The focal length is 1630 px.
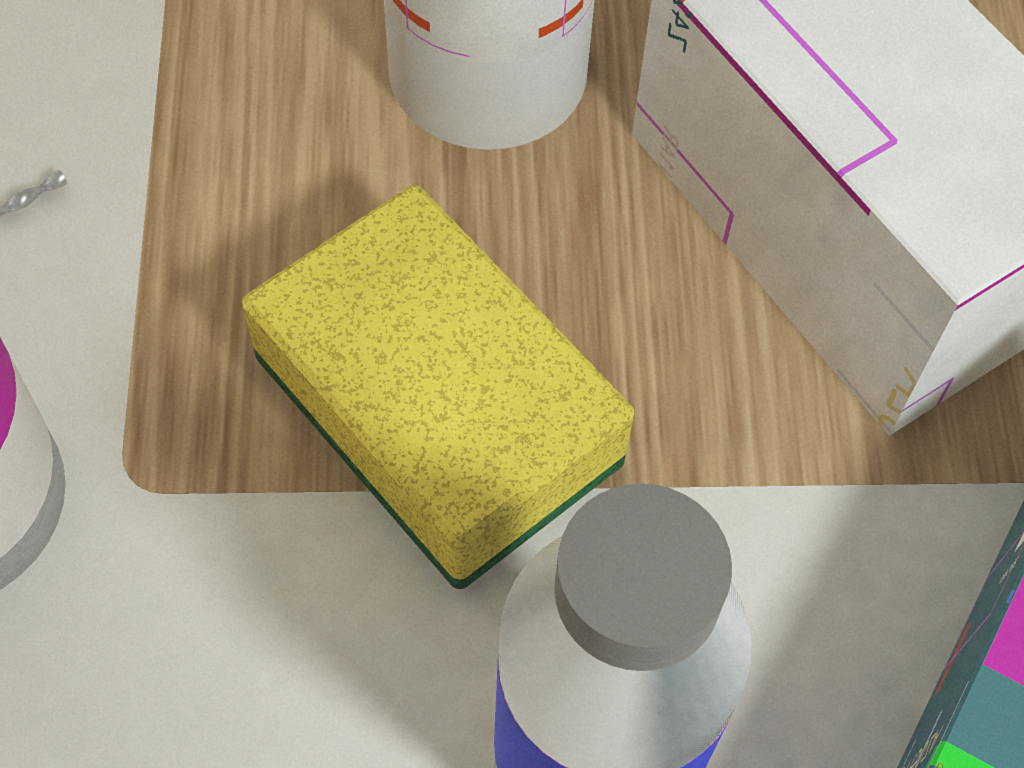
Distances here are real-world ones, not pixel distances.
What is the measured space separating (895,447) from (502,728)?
15.1 centimetres

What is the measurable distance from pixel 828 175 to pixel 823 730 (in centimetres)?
13.6

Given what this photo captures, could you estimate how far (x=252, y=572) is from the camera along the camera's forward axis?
16.37 inches

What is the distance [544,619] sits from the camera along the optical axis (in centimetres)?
29.8

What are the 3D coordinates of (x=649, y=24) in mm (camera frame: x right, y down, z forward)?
(37, -96, 436)

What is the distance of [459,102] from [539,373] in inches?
3.75

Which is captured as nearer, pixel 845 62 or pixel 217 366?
pixel 845 62

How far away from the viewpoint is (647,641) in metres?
0.273

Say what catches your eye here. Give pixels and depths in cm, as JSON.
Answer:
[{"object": "bottle", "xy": [622, 639], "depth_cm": 27.3}]

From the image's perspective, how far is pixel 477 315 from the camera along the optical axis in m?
0.415

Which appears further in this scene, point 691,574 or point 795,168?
point 795,168

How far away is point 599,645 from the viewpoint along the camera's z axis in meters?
0.279

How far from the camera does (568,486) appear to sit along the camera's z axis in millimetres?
410

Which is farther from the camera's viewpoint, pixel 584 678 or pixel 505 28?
pixel 505 28

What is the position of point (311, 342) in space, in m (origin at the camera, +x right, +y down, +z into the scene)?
(-0.051, -0.010, 0.411)

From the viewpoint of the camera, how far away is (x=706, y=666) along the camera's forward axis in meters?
0.295

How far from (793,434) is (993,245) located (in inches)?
3.19

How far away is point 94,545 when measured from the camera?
41.8 cm
